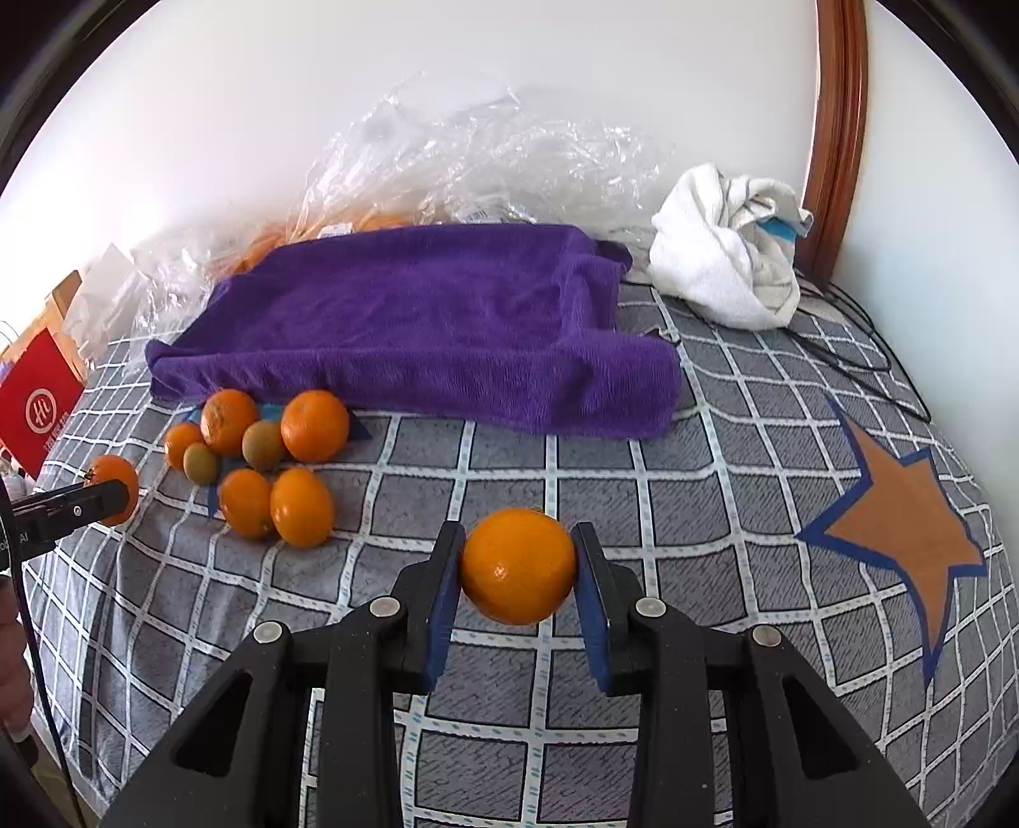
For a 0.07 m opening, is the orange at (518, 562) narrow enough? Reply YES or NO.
YES
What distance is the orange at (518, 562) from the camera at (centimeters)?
roughly 9.5 cm
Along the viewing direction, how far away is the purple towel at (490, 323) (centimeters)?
roughly 26.5 cm
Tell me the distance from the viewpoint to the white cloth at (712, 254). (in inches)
roughly 9.4 in
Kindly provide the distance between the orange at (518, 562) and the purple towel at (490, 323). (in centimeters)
roughly 20.3 cm
